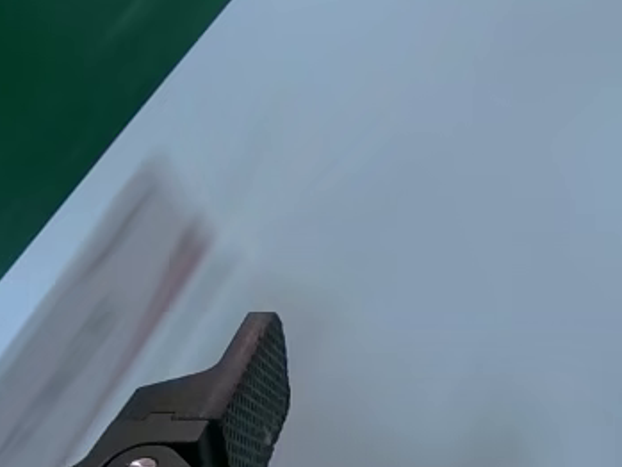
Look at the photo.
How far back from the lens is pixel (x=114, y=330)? The depth is 38.2 centimetres.
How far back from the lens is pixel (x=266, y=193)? The depth is 40.2 centimetres.
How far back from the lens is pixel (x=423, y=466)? The depth is 36.6 centimetres.
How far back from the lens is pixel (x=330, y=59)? The depth is 42.4 centimetres.
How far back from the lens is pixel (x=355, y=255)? The depth is 39.3 centimetres.
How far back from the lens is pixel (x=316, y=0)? The depth is 43.5 centimetres.
